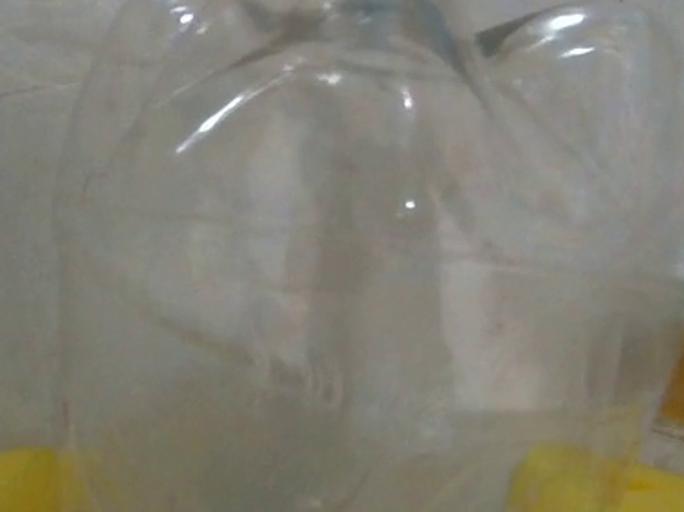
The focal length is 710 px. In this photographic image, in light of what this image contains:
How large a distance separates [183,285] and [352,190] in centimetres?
3.0

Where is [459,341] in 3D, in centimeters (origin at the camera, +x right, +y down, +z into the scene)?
(1.9, 1.4, 11.9)

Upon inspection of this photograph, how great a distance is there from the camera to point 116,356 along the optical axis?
9.8cm

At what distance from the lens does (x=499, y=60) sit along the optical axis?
0.388 feet

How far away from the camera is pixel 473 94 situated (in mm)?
117

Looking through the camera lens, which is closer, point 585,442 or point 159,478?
point 159,478

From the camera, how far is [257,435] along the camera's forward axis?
10.7 cm

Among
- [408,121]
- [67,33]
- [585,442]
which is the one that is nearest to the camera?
[67,33]

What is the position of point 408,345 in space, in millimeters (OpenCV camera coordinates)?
(10, 14, 115)

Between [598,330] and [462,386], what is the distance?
0.030 meters

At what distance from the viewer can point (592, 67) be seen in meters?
0.126

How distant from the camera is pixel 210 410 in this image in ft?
0.340

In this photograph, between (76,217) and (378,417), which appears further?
(378,417)

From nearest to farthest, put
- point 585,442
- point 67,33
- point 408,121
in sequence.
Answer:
point 67,33 < point 408,121 < point 585,442

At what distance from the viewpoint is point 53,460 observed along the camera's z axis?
8.9 cm

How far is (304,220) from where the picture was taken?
107 mm

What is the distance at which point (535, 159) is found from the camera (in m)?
0.123

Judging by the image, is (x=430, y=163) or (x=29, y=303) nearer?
(x=29, y=303)

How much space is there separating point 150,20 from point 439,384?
72 millimetres

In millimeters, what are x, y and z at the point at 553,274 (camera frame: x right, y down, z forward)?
(36, 3, 127)

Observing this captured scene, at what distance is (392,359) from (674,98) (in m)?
0.073

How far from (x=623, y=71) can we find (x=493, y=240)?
0.131ft
